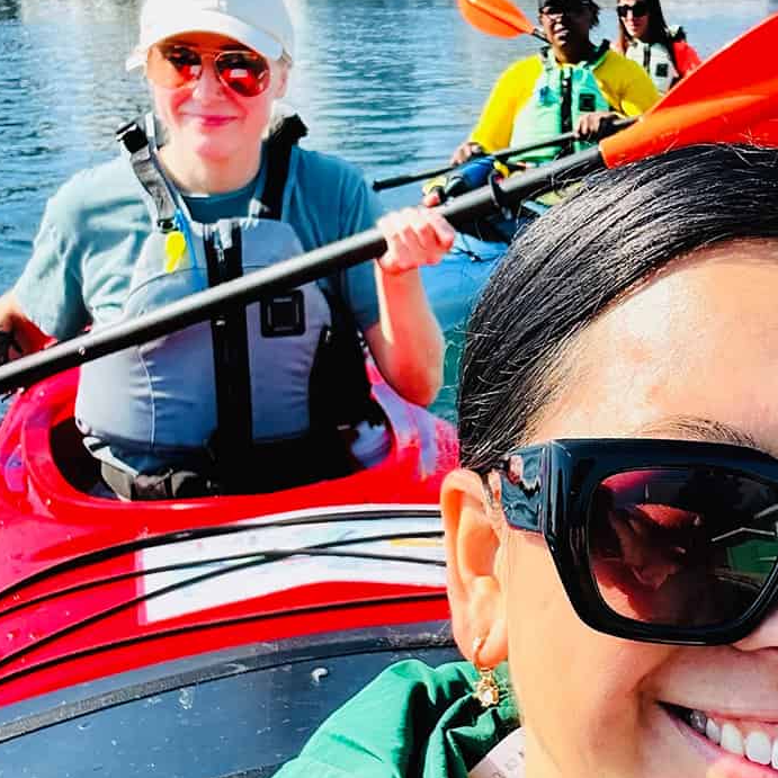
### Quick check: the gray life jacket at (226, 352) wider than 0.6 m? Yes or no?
No.

